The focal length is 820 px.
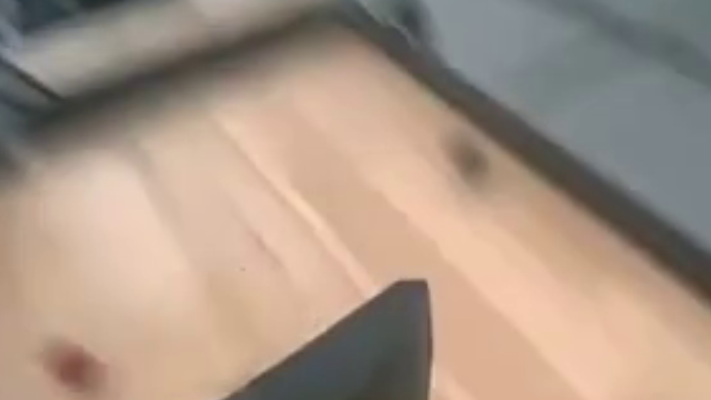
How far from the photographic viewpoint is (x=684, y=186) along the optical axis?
5.933 ft

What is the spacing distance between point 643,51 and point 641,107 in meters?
0.290

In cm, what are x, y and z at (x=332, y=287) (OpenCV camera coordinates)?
(-1.2, 5.5, 53.3)

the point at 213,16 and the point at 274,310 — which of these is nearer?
the point at 274,310

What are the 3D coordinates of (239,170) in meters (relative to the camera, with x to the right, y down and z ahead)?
(-0.084, -0.022, 0.659)

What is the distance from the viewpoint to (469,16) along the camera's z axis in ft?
8.713

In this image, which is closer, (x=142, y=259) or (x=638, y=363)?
(x=638, y=363)

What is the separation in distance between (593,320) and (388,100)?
0.989 feet

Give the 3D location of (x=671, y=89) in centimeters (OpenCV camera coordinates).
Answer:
(85.2, -30.0, 211.3)

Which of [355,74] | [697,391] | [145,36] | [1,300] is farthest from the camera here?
[145,36]

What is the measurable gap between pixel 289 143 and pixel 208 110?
0.104 m

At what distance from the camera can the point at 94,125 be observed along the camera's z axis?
757 millimetres

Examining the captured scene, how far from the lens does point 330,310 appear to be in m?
0.517

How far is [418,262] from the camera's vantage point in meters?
0.533

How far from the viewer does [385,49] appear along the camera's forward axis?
29.97 inches

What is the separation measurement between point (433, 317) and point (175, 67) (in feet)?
1.329

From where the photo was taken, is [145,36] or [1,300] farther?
[145,36]

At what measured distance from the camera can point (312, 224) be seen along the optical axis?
0.588 meters

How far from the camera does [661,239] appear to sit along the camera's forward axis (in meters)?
0.485

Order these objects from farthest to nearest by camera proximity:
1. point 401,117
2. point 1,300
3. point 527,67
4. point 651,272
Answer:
point 527,67 → point 401,117 → point 1,300 → point 651,272

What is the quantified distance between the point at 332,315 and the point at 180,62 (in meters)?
0.364

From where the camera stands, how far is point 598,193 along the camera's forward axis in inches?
20.89

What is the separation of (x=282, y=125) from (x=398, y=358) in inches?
24.21
